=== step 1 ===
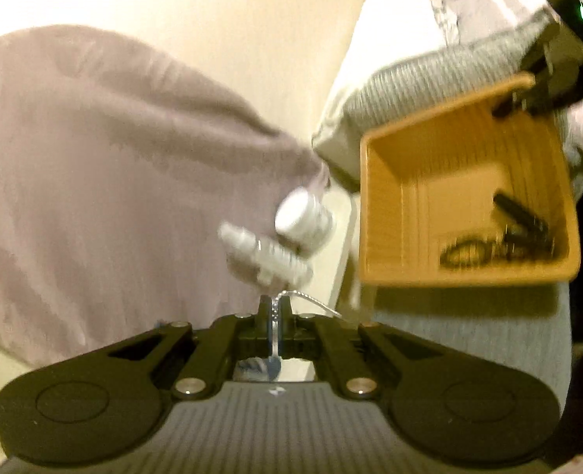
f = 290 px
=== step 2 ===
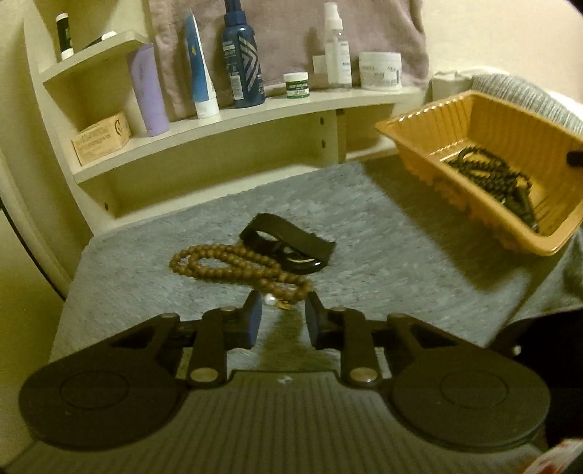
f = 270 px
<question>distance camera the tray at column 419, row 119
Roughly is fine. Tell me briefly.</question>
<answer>About 12 inches from the camera.</answer>
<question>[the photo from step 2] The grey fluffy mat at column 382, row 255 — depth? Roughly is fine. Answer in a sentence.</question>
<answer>I'd estimate 8 inches.</answer>
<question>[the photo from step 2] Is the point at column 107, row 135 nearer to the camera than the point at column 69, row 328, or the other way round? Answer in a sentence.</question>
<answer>The point at column 69, row 328 is nearer.</answer>
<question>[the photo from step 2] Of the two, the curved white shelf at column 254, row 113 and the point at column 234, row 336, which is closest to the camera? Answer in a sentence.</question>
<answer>The point at column 234, row 336 is closest.</answer>
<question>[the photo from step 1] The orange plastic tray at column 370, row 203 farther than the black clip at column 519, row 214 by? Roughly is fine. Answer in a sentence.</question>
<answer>The gap is 5 inches.</answer>
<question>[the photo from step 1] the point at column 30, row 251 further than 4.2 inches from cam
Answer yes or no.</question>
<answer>yes</answer>
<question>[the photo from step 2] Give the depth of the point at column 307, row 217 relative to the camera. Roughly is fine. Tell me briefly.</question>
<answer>About 10 inches.</answer>
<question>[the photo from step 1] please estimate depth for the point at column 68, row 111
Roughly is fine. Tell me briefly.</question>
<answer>Close to 9 inches.</answer>
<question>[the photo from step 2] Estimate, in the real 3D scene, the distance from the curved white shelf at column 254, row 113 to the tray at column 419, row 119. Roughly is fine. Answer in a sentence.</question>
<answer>I get 8 inches.</answer>
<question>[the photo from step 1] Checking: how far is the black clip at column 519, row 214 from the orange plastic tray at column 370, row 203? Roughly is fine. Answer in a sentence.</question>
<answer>That's roughly 8 inches.</answer>
